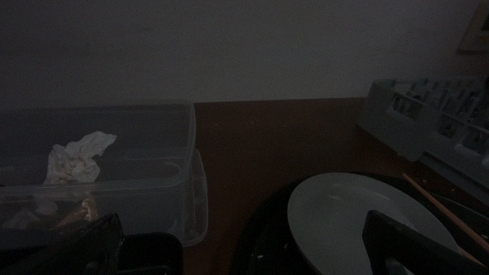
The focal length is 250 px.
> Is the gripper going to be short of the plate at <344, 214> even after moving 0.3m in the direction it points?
no
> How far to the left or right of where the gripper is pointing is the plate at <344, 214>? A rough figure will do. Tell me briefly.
Roughly 0.13m right for the plate at <344, 214>.
